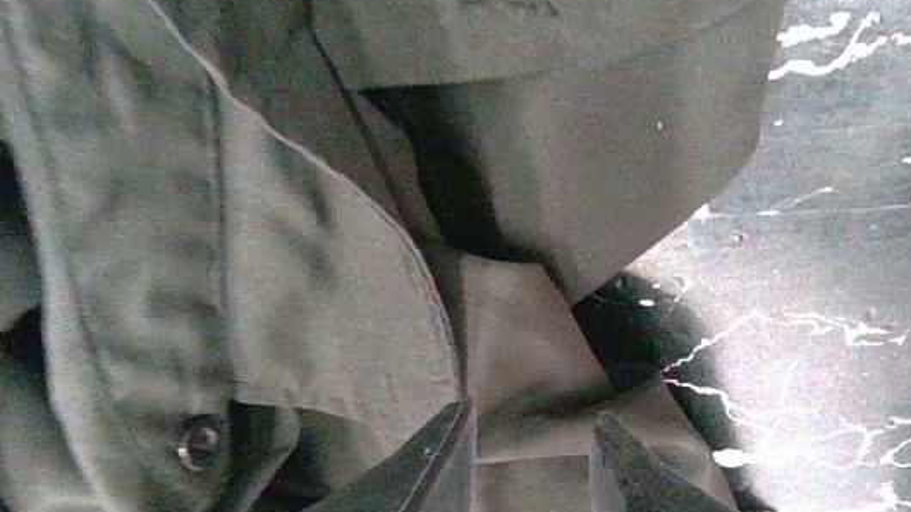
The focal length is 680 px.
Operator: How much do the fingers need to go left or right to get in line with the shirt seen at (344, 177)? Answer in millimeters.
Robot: left by 34 millimeters
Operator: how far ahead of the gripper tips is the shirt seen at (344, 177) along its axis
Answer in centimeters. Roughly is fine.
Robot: 2 centimeters
